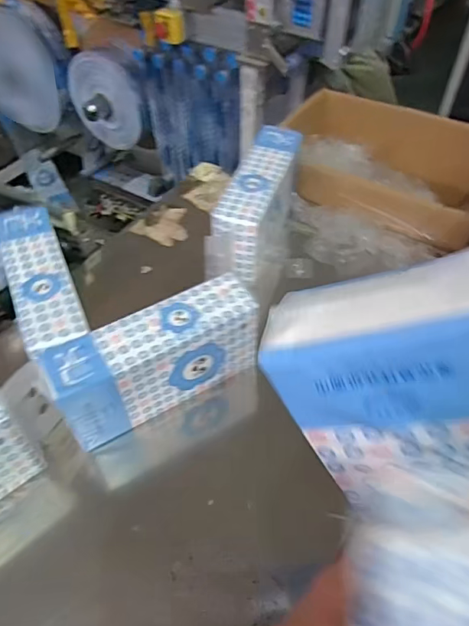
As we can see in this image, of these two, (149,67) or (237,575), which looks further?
(149,67)

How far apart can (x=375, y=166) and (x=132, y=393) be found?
0.946 metres

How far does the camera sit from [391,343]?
0.282 m

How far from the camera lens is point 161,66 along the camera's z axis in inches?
65.71

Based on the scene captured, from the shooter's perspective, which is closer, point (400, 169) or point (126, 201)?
point (400, 169)

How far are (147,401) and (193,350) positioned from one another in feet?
0.375

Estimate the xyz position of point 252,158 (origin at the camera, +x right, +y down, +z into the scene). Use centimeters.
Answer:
(3.7, -30.5, 97.1)

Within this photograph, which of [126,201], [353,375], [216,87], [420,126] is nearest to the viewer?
[353,375]

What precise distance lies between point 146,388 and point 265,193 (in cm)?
44.4

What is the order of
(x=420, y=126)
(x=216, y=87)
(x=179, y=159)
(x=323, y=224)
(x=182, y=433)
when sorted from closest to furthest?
(x=182, y=433) < (x=323, y=224) < (x=420, y=126) < (x=216, y=87) < (x=179, y=159)

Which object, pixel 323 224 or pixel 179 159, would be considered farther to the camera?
pixel 179 159

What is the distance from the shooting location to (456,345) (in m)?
0.264

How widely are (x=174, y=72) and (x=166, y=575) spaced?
1.573 m

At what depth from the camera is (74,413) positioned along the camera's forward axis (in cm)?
64.5

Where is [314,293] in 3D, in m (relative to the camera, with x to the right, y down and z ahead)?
(0.060, -0.013, 0.346)

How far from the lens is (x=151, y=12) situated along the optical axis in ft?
4.885

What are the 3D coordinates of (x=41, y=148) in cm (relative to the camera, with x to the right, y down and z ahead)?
(-102.4, -85.8, 258.6)

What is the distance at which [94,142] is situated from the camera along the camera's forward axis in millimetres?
2359

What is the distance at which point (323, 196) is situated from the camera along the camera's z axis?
43.38 inches

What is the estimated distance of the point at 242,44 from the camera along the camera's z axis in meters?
1.467

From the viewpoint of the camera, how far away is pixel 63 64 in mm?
2034

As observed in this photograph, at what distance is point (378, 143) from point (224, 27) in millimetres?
566

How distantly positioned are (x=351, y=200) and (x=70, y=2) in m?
1.142
